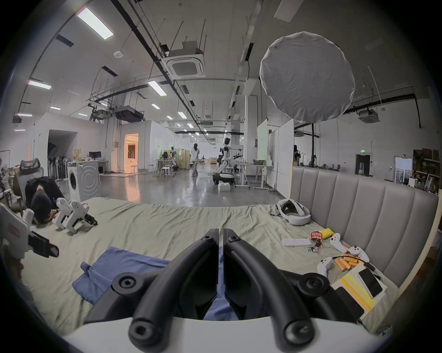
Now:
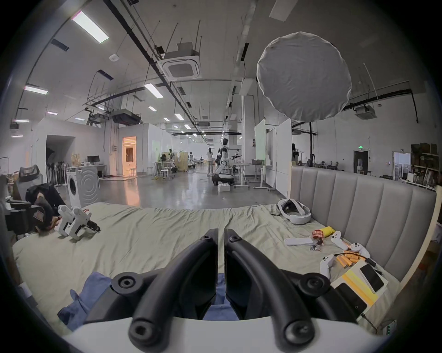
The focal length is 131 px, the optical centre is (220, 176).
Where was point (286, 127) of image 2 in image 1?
[289, 128]
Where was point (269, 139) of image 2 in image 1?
[271, 139]
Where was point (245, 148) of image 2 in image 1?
[247, 148]
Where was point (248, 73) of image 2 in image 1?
[253, 73]
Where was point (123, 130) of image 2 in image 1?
[125, 126]
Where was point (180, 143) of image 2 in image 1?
[182, 142]
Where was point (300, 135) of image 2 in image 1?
[303, 138]
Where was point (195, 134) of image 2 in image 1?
[197, 132]
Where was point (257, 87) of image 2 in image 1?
[260, 88]
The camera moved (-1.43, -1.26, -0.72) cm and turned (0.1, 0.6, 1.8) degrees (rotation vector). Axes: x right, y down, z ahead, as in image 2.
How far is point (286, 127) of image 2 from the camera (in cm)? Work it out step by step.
In image 1: (289, 128)
Lens distortion: too large to triangulate
Depth by eye ≈ 250.6 cm
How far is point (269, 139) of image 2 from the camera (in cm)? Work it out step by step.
In image 1: (271, 139)
Lens distortion: small
With the camera's turn undone = (271, 139) rotated by (-0.1, -0.6, -1.8) degrees = (268, 138)
Parallax in x = 268 - 269 = -1 px, too small to triangulate
Depth by eye ≈ 386.5 cm
